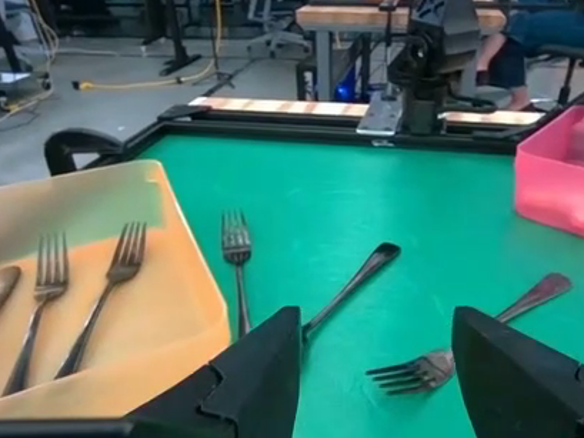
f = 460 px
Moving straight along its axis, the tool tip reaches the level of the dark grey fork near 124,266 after 10.1 in.
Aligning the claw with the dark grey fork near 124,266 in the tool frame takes 7.3 in left and 3.6 in down.
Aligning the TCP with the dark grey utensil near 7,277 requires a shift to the left.
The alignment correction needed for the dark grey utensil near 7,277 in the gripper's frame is 10.9 in left and 3.7 in down.
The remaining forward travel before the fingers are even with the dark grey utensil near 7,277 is 9.6 in.
